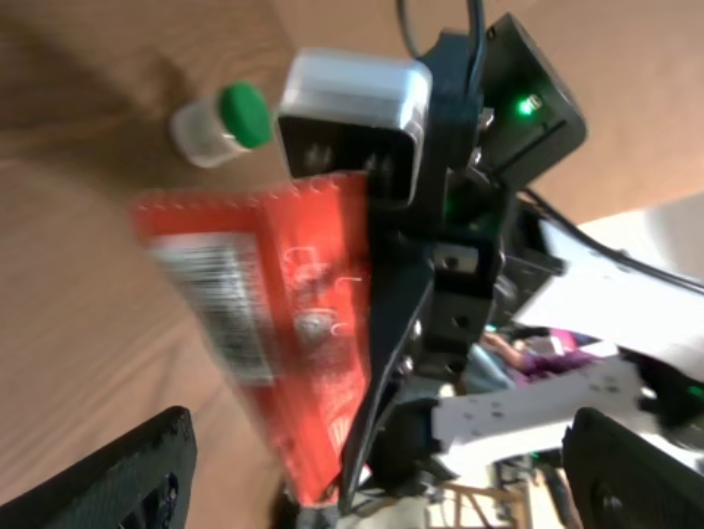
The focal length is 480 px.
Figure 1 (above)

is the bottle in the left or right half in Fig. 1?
Left.

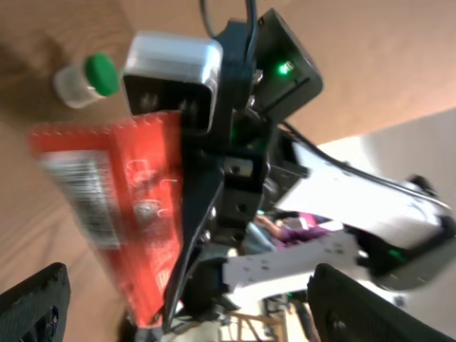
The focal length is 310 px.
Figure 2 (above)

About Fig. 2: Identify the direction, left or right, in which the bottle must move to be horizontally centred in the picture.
Right.

